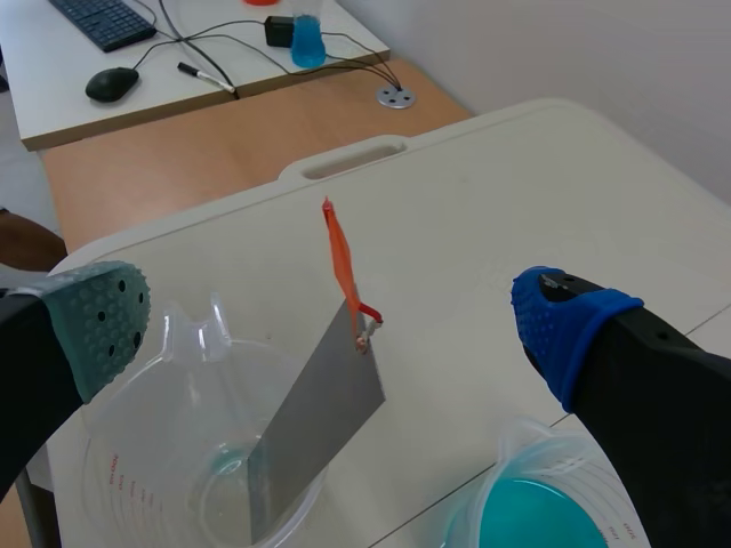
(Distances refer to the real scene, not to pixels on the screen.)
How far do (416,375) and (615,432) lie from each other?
8.01 inches

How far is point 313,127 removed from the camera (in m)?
0.770

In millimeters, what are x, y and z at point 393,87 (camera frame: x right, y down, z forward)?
(40, -355, 857)

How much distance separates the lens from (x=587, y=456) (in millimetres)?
191

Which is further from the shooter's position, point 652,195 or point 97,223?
point 97,223

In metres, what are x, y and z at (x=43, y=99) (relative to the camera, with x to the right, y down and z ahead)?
(-0.561, -0.294, 0.752)

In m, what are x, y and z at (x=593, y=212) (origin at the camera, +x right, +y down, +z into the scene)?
(0.187, -0.050, 0.376)

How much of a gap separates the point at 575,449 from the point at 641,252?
0.733 ft

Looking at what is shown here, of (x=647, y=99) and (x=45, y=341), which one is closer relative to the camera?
(x=45, y=341)

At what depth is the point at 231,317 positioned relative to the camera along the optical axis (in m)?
0.297

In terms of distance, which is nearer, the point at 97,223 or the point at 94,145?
the point at 97,223

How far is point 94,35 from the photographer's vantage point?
861 mm

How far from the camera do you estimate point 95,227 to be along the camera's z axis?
607 mm

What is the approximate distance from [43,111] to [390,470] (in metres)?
0.830

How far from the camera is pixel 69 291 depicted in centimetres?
8.5

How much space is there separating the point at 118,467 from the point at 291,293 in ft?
0.504

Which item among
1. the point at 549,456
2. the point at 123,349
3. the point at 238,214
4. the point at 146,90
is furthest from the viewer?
the point at 146,90

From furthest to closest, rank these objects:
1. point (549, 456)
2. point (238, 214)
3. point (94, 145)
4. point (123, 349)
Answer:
1. point (94, 145)
2. point (238, 214)
3. point (549, 456)
4. point (123, 349)

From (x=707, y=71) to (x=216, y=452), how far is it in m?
0.607

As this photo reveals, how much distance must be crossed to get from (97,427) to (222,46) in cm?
89.9

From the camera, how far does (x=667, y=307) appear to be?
0.322m

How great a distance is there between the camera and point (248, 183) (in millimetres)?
679

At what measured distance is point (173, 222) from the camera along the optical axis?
0.337m
